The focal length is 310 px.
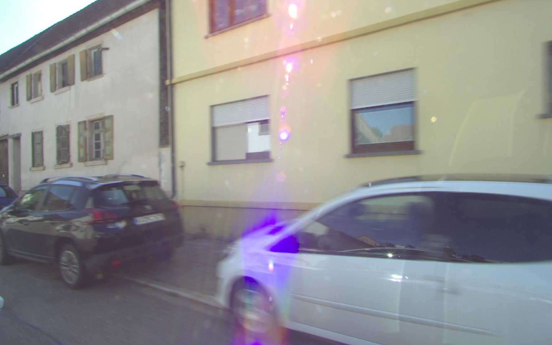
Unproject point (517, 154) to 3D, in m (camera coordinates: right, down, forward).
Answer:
(3.55, -0.26, 4.52)

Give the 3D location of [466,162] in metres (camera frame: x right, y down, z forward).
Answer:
(2.98, -0.14, 4.82)

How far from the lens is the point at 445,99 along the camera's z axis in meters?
4.99

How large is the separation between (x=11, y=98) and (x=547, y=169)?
1941 centimetres

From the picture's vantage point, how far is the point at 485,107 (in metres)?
4.72

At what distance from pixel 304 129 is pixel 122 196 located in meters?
3.84

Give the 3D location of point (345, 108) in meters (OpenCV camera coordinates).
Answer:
(1.31, -1.16, 5.82)

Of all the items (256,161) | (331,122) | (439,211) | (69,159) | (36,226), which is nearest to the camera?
(439,211)

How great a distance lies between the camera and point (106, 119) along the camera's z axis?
1007 cm

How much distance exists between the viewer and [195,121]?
7886 mm

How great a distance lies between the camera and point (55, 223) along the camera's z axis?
14.4ft

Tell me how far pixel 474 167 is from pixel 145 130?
8264 millimetres

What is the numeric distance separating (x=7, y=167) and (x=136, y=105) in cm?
1090

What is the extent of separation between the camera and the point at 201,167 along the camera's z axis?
7.82 m

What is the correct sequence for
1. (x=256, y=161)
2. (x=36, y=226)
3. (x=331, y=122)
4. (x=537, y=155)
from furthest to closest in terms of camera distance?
1. (x=256, y=161)
2. (x=331, y=122)
3. (x=36, y=226)
4. (x=537, y=155)

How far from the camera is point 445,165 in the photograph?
4.99 meters

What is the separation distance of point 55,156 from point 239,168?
30.2 feet

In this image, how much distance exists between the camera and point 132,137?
9.42m

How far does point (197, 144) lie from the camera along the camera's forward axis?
7892mm

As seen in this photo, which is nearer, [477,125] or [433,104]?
[477,125]

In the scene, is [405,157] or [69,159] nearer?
[405,157]

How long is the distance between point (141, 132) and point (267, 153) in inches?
179
